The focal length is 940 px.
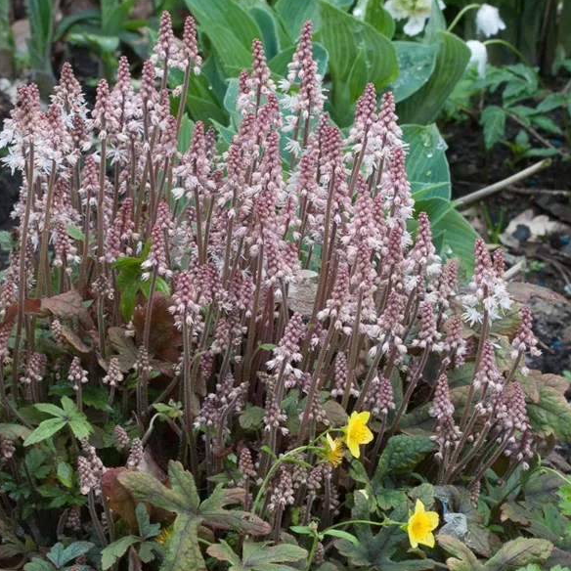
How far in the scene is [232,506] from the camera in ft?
6.99

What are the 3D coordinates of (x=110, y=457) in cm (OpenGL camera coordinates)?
(-42, -41, -225)

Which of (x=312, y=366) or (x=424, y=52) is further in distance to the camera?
(x=424, y=52)

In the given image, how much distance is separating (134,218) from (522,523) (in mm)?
1231

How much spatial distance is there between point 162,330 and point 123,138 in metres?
0.49

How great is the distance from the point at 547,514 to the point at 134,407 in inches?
41.0

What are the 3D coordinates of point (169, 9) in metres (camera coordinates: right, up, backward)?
(-0.68, 1.63, -5.54)

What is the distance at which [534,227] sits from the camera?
15.0 feet

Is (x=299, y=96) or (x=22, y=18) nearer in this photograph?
(x=299, y=96)

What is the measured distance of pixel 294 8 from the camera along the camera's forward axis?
14.4 feet

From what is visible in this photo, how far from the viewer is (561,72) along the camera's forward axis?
5.48 metres

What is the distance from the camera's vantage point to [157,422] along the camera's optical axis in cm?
229

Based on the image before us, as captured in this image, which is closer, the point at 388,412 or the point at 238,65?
the point at 388,412

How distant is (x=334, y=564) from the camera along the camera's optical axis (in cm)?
205

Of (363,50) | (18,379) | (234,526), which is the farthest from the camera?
(363,50)

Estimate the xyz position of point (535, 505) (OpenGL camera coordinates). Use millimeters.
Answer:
(609, -535, -2281)

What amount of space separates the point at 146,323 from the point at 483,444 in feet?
2.96

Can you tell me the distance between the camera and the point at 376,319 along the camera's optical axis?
1996 millimetres

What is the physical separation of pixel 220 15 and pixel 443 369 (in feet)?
7.99

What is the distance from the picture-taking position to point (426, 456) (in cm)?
233

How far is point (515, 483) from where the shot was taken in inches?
92.8

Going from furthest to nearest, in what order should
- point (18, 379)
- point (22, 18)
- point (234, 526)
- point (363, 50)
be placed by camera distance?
point (22, 18)
point (363, 50)
point (18, 379)
point (234, 526)

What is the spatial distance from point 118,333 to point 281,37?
7.82 feet
